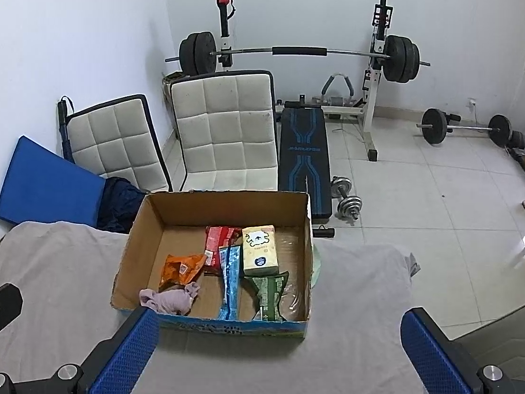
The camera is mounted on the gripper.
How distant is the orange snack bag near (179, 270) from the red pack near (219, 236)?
100 mm
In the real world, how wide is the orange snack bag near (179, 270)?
49 mm
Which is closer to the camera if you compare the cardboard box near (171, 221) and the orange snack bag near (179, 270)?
the orange snack bag
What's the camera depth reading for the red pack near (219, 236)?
539 mm
